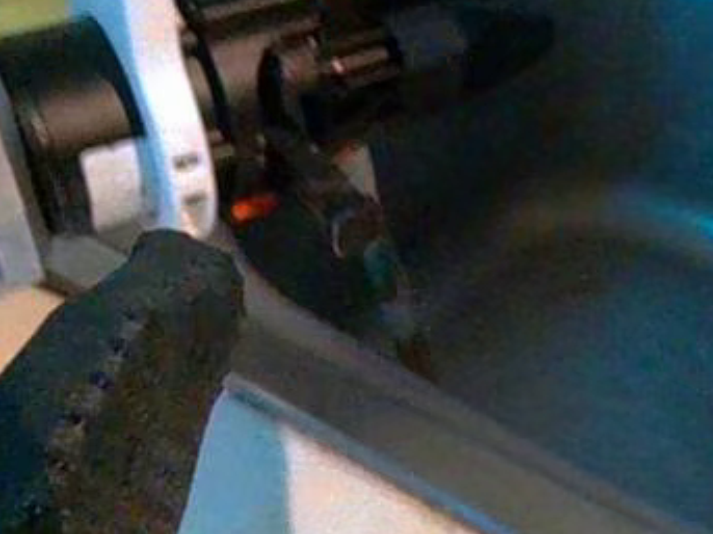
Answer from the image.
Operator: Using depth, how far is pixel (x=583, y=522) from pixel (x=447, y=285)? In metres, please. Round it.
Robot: About 0.31 meters apart.
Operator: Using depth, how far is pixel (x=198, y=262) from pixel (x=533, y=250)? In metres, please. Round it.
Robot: About 0.43 meters apart.
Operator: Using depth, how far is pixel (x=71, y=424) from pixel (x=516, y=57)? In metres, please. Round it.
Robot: About 0.18 meters apart.
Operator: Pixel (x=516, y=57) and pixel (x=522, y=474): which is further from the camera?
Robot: Pixel (x=516, y=57) is further.
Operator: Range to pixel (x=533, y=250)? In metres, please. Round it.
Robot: Around 0.50 meters.
